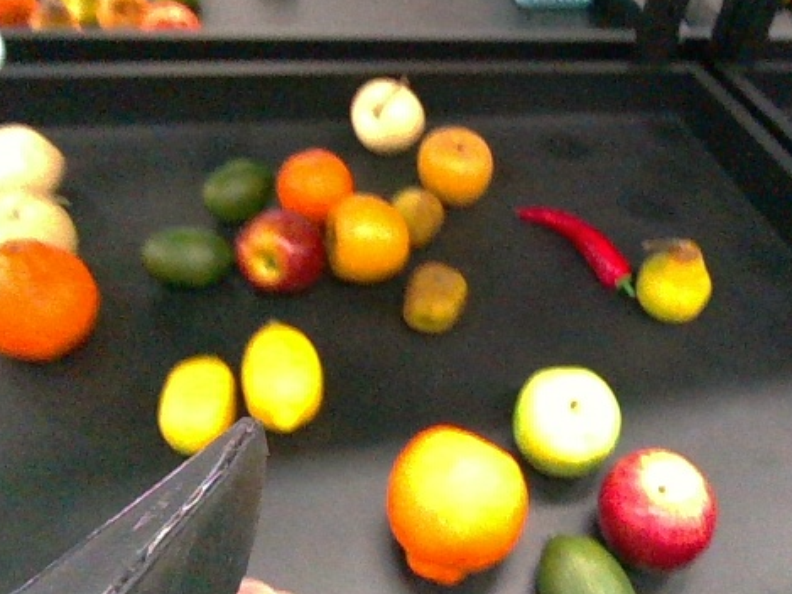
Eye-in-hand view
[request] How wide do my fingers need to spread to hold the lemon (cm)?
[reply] 6cm
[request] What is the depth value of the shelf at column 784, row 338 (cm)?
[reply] 69cm
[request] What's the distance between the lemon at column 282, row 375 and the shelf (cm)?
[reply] 50cm
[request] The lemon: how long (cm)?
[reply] 9cm
